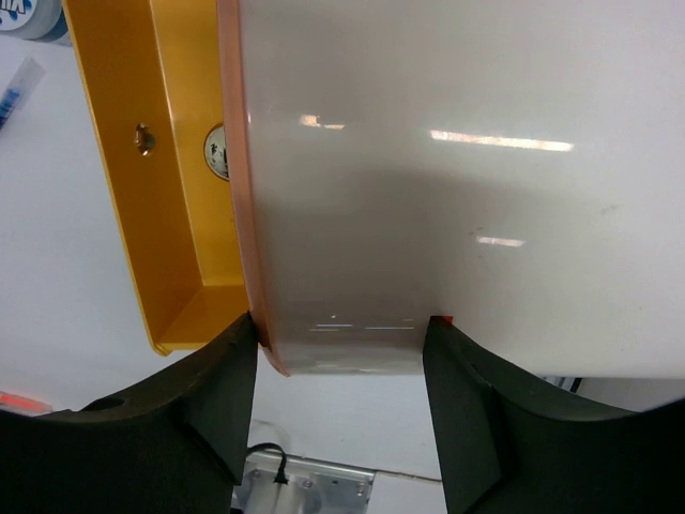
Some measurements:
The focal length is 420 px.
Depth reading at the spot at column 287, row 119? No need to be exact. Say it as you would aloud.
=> one hundred three millimetres
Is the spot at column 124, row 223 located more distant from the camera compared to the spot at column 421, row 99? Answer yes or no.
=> yes
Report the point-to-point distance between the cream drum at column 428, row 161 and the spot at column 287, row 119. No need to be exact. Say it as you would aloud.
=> thirty-seven millimetres
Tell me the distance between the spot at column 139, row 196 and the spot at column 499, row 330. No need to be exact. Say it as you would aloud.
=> one hundred eighty-five millimetres
